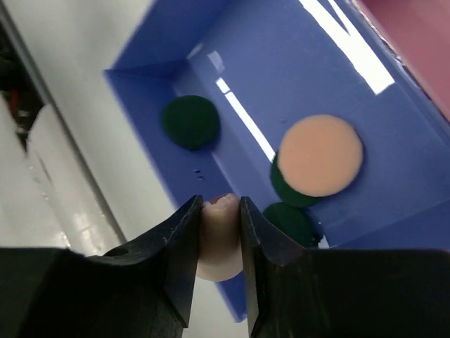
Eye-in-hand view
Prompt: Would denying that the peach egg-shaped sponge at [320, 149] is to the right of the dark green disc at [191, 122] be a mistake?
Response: Yes.

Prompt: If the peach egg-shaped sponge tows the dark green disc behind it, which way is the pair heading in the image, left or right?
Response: Right.

